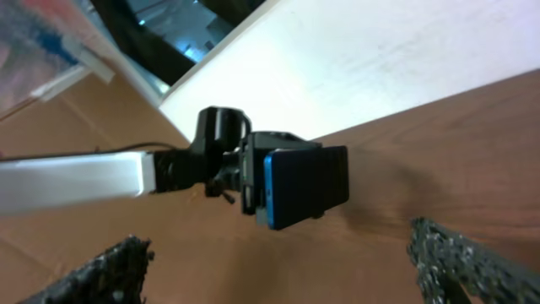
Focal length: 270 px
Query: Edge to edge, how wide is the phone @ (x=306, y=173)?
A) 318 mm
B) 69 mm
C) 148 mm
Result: B) 69 mm
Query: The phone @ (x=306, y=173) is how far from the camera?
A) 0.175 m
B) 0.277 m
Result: B) 0.277 m
